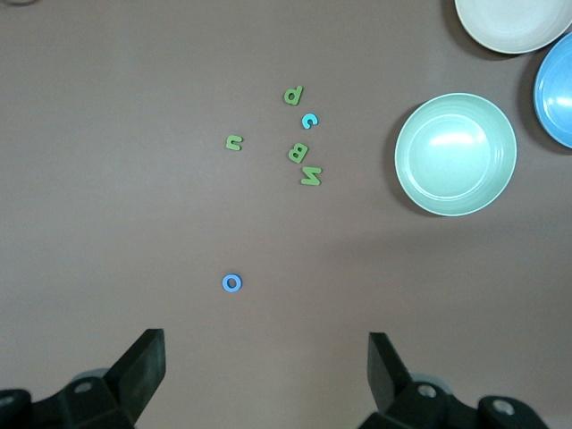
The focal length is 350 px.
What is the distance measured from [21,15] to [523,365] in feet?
3.479

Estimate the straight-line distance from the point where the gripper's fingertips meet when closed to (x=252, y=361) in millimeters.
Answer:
518

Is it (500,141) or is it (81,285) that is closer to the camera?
(500,141)

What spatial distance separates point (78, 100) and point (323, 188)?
17.55 inches

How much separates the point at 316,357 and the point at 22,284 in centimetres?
55.5

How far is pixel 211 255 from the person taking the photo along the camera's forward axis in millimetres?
615

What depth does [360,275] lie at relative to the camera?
61.4 cm

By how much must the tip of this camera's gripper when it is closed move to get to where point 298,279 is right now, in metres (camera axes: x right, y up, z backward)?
(0.027, -0.046, -0.453)

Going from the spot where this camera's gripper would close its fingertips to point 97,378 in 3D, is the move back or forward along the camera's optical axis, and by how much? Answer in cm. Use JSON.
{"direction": "back", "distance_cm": 5.4}

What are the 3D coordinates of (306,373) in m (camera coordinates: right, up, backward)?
(0.032, -0.286, -0.638)

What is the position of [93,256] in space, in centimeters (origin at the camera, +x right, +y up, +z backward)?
(-35.2, -7.0, -62.0)

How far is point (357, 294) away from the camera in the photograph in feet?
2.028

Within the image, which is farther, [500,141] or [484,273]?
[484,273]

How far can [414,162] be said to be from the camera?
0.581 meters

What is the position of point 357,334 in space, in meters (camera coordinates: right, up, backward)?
(0.125, -0.211, -0.627)

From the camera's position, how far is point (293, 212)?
23.72 inches

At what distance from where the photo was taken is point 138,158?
1.957 feet

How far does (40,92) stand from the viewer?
58.6cm

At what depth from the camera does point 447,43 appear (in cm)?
56.3

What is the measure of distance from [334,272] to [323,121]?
0.262 meters

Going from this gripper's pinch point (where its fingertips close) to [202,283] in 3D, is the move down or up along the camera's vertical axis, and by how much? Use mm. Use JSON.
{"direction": "down", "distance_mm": 55}

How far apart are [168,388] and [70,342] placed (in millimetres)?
202

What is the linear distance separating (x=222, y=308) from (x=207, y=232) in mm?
141

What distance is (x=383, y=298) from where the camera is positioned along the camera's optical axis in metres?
0.618
